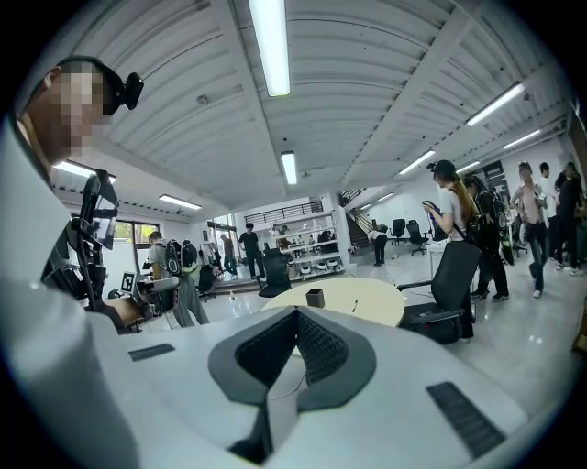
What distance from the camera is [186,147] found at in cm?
151.8

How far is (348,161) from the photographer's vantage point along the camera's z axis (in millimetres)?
3032

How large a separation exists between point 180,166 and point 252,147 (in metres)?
1.342

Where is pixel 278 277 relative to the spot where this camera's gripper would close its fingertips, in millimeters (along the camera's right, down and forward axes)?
(-352, 673, 2447)

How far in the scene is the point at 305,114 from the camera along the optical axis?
1.518 m

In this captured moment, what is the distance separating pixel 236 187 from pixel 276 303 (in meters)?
3.212

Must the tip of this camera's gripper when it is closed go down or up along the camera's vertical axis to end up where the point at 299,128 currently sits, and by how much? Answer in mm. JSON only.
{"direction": "up", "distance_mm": 1758}

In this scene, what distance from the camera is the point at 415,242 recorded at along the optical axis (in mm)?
3835

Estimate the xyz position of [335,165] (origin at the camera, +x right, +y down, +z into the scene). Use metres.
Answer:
(0.950, -1.849, 3.157)

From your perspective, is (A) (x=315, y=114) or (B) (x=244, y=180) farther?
(B) (x=244, y=180)

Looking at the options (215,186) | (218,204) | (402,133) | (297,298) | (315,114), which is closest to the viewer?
(297,298)

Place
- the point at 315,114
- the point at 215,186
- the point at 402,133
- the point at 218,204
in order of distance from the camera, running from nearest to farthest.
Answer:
the point at 315,114 < the point at 402,133 < the point at 215,186 < the point at 218,204

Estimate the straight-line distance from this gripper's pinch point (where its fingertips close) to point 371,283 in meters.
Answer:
1.181

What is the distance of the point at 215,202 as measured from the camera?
11.170 ft

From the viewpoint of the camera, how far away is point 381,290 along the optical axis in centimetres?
86.8

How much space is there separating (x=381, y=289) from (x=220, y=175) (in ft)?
10.748

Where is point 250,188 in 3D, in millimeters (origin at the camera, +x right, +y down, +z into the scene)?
(-1260, -1378, 3517)

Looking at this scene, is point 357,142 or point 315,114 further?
point 357,142

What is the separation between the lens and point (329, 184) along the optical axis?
14.179 feet

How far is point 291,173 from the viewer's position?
99.19 inches

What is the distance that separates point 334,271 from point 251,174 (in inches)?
130.88

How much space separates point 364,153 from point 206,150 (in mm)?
3068

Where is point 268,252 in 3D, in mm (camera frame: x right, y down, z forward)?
(-583, 272, 2734)

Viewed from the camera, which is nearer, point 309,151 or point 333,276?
point 309,151

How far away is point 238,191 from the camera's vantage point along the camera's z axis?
3554mm

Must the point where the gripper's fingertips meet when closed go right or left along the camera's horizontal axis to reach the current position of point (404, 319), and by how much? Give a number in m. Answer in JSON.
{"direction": "right", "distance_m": 0.747}

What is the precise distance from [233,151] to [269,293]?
2477 mm
